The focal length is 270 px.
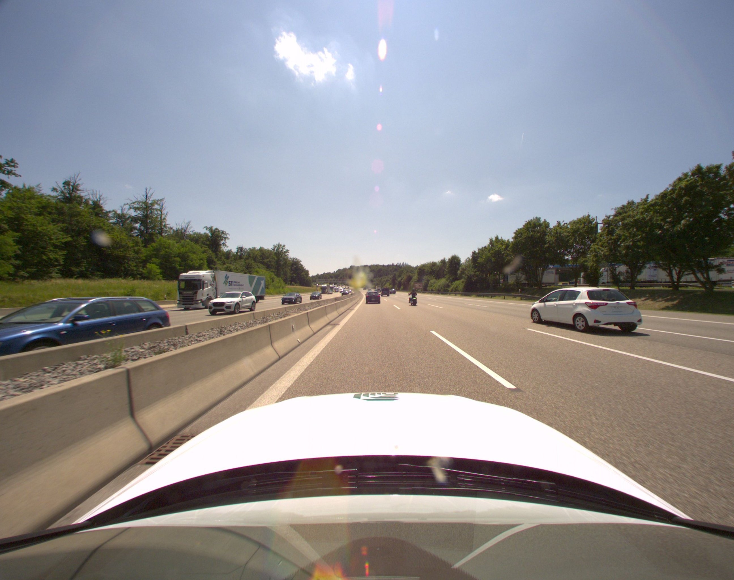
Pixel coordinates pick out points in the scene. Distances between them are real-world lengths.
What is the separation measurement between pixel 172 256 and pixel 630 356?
67.0 metres

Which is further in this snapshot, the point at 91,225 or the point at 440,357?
the point at 91,225

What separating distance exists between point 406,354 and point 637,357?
4759mm

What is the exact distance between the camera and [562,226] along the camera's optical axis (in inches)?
1535

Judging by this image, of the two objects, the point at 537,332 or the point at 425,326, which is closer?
the point at 537,332

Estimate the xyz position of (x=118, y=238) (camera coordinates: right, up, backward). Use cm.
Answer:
(-4205, 811, -4556)

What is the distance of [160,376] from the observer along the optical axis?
9.90 feet

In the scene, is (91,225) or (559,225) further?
(91,225)

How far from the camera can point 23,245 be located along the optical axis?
111 ft

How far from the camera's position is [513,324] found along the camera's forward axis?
1106 cm

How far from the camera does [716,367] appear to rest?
4920mm

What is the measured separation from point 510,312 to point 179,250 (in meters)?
62.2

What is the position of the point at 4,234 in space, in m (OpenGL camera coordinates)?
(-42.42, 6.19, -31.70)

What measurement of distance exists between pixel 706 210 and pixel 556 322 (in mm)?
17868

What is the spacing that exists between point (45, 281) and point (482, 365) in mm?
52228

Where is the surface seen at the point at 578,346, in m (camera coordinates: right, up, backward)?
(5.18, -1.43, -6.90)

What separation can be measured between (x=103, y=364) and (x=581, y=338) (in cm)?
1051

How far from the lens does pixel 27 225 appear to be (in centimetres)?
3259

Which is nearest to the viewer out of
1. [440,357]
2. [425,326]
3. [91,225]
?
[440,357]

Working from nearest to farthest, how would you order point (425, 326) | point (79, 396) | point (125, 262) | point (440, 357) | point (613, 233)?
point (79, 396) → point (440, 357) → point (425, 326) → point (613, 233) → point (125, 262)

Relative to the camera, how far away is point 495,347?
6.96 meters

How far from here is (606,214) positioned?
97.6ft

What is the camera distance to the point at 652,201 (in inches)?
825
